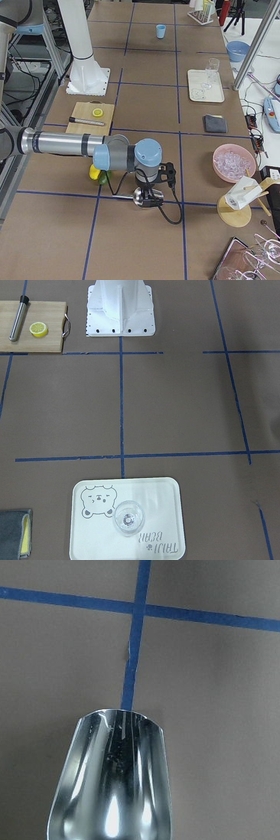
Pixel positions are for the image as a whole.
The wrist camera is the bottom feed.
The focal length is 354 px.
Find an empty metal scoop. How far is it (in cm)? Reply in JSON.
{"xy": [107, 801], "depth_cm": 28.5}
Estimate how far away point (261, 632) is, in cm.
30.9
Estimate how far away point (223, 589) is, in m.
0.309
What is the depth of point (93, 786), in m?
0.287
